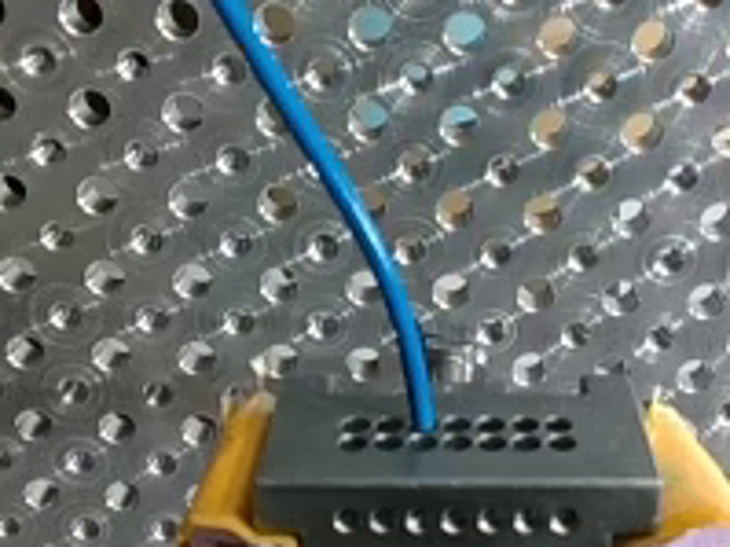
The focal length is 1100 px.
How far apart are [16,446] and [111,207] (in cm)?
6.9

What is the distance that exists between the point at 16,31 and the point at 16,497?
0.12 metres

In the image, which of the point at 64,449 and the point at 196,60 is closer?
the point at 196,60

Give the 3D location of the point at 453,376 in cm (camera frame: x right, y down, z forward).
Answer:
(2.1, 2.5, 26.5)

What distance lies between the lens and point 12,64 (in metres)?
0.24

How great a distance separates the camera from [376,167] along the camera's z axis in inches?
9.81

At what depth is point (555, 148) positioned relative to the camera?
0.24m

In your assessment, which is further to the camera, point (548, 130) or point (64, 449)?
point (64, 449)

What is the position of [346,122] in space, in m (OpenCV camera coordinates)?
(-0.004, -0.033, 0.245)

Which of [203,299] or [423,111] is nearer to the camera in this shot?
[423,111]

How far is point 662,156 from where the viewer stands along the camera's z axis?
0.24m

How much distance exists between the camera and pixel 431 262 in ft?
0.84

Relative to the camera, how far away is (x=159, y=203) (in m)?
0.26

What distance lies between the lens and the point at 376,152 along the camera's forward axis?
247 mm

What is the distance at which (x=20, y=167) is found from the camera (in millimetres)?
254

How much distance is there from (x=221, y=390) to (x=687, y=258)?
117mm

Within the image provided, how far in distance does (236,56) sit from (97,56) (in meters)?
0.03
